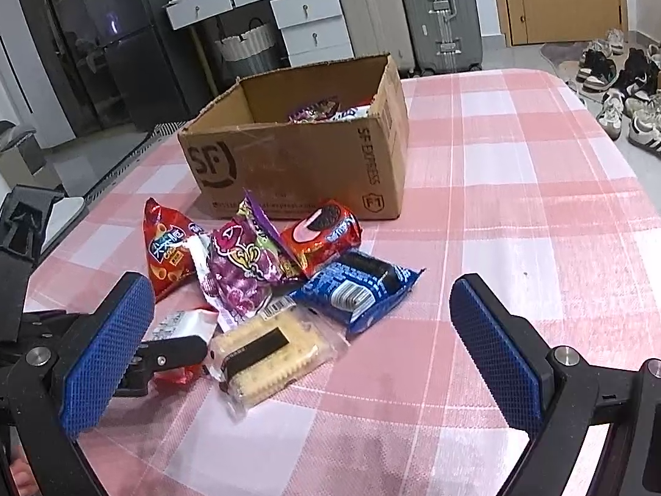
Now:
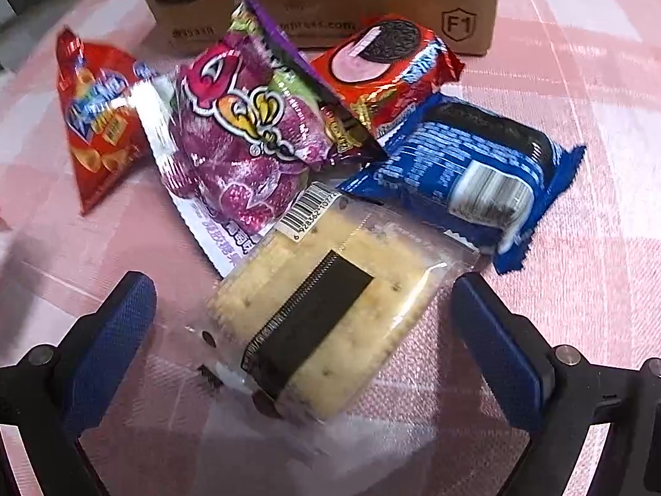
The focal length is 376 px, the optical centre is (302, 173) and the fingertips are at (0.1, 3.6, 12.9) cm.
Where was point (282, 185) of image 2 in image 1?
[257, 291]
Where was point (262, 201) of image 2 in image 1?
[247, 298]
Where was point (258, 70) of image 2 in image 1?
[250, 235]
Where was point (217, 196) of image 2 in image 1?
[227, 295]
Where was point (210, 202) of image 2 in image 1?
[223, 299]
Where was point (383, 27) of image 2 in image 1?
[323, 209]
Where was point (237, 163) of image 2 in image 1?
[237, 280]
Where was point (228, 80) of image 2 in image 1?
[236, 239]
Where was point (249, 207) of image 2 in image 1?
[241, 301]
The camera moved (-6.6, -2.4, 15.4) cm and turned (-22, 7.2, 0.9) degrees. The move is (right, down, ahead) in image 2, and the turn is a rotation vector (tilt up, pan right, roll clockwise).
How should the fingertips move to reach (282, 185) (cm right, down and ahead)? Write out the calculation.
Match in image 1: (257, 291)
Lens distortion: small
Without the rotation = (257, 291) rotated by (22, -7.2, -0.9) degrees = (211, 145)
Shift in x = 211 - 282 = -71 px
Pixels from centre = 211 - 302 = -91 px
Depth = (focal length · move right - pixels from centre · move ahead) / shift = (376 · (-6.6) - (-91) · 15.4) / (-71) = (-2481.6 - (-1401.4)) / (-71) = -1080.2 / (-71) = 15.2 cm
Right of the camera = (x - centre x) · depth / focal length = (282 - 302) · 15.2 / 376 = -0.8 cm
Down from the camera = (y - centre y) · depth / focal length = (185 - 173) · 15.2 / 376 = 0.5 cm
Offset = (right, down, depth) - fingertips = (-0.8, 0.5, 15.2) - (0.1, 3.6, 12.9) = (-0.9, -3.1, 2.3) cm
If I closed now, would that point be between the fingertips? no
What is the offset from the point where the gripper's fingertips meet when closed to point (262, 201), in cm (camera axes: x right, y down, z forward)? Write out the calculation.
Match in image 1: (247, 298)
Lens distortion: too large to triangulate
Estimated depth ≈ 15.1 cm
Right of the camera = (x - centre x) · depth / focal length = (262 - 302) · 15.1 / 376 = -1.6 cm
Down from the camera = (y - centre y) · depth / focal length = (201 - 173) · 15.1 / 376 = 1.1 cm
Offset = (right, down, depth) - fingertips = (-1.6, 1.1, 15.1) - (0.1, 3.6, 12.9) = (-1.7, -2.5, 2.2) cm
If I closed now, would that point be between the fingertips? no
